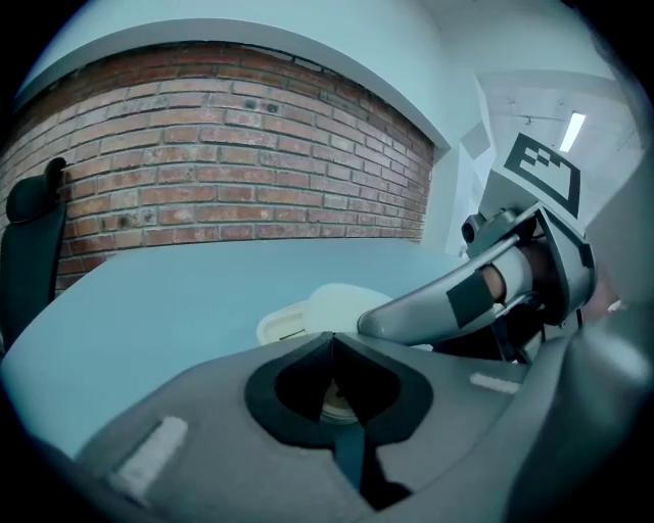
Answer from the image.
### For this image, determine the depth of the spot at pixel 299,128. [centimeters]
42.4

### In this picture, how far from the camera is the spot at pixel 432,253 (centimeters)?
60.0

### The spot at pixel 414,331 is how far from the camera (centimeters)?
6.9

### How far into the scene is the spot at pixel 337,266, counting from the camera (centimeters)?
34.5

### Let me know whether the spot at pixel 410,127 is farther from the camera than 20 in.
Yes.

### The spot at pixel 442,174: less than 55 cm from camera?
No.

